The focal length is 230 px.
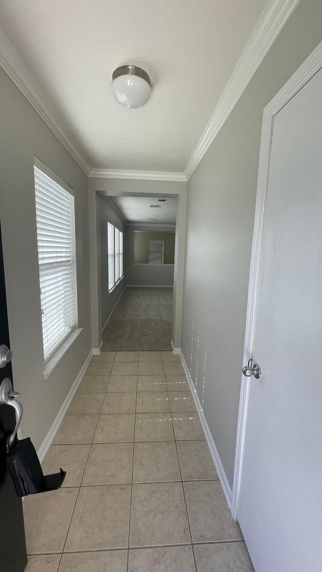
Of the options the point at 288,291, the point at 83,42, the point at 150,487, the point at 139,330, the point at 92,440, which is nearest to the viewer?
the point at 288,291

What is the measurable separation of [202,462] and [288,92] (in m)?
2.09

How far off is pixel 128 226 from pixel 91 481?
7.82 meters

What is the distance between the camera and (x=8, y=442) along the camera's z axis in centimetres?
85

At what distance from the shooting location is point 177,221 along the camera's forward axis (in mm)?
3068

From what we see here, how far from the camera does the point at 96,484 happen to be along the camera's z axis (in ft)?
4.78

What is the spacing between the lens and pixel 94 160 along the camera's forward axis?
8.43 ft

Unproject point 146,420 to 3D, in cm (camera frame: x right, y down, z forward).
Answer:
(-13, 117, 201)

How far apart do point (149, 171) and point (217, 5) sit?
6.62 ft

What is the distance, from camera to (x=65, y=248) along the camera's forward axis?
221cm

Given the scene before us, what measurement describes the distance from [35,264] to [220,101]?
5.15 ft

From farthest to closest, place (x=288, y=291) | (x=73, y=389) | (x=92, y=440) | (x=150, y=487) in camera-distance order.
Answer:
(x=73, y=389)
(x=92, y=440)
(x=150, y=487)
(x=288, y=291)

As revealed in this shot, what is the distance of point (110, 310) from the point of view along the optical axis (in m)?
5.00

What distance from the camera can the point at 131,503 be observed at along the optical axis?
1349 millimetres

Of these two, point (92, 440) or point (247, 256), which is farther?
point (92, 440)

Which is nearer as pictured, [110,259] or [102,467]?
[102,467]

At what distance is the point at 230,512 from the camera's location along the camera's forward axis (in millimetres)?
1315

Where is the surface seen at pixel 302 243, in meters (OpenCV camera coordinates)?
(0.46, -0.14, 0.75)

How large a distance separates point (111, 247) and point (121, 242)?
206 centimetres

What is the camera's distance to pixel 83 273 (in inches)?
109

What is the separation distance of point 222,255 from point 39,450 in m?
1.82

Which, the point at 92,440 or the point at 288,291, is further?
the point at 92,440

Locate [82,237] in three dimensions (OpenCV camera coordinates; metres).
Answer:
(-0.90, -0.55, 2.65)
